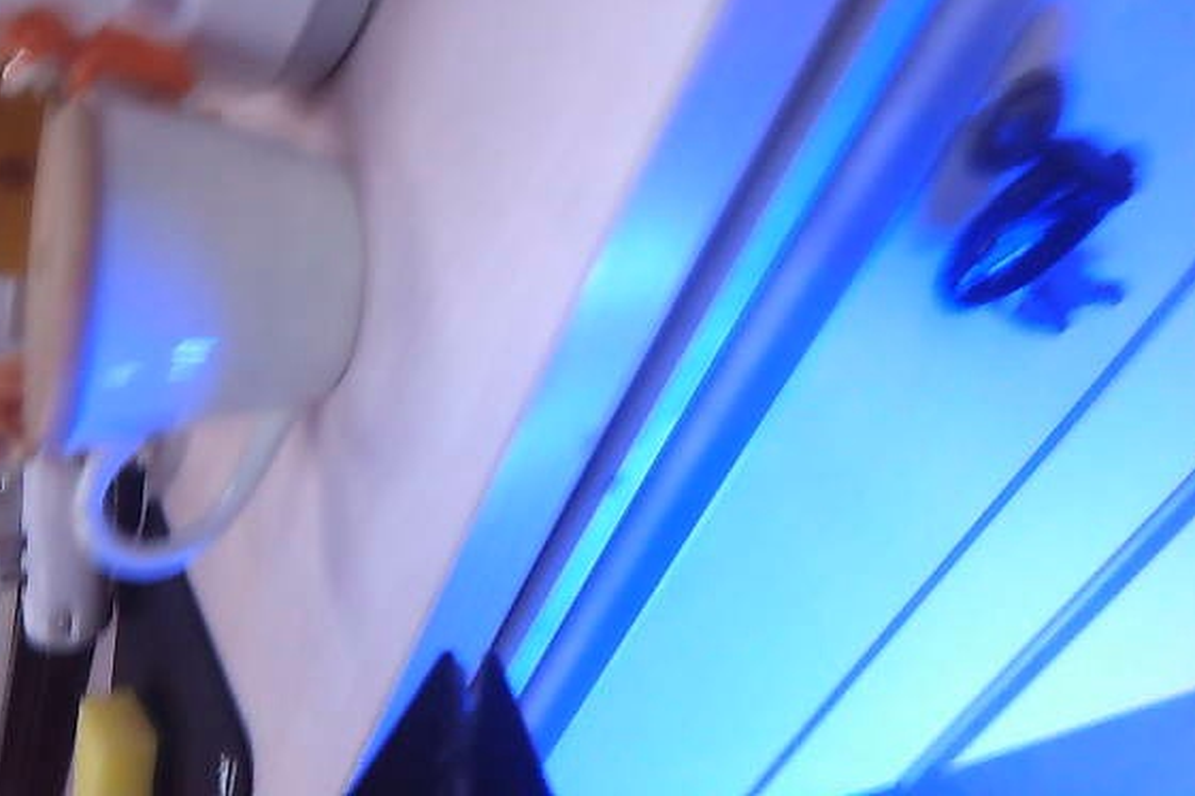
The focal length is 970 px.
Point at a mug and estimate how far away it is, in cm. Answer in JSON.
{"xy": [192, 290], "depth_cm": 24.9}
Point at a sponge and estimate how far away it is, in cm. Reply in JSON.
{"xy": [116, 737], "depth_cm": 44.3}
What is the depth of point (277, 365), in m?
0.274
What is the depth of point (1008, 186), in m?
0.205
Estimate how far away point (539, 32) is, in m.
0.209
